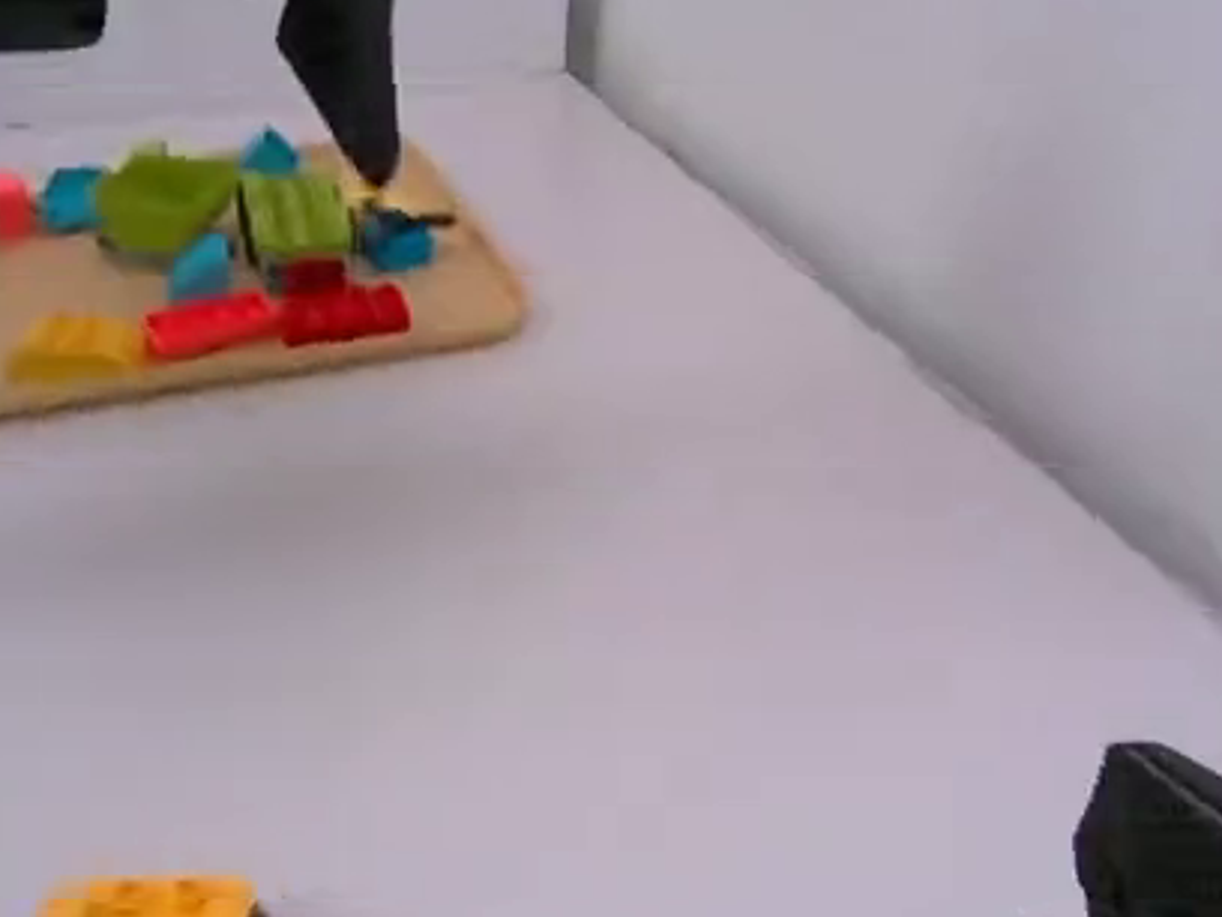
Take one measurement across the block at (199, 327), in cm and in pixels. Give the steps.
Actual size ≈ 6.7 cm
Edge pixels: (144, 338), (276, 312)
Size in the image = √((276 − 144)² + (338 − 312)²) = 135 px
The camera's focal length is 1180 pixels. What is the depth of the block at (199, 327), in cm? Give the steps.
Distance = focal length × actual size / size in the image = 1180 × 6.7 / 135 = 58.6 cm
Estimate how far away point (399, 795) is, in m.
0.380
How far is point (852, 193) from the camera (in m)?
0.690
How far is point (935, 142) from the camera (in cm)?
61.7
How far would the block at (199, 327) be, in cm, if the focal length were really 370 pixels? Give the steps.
Distance = focal length × actual size / size in the image = 370 × 6.7 / 135 = 18.4 cm
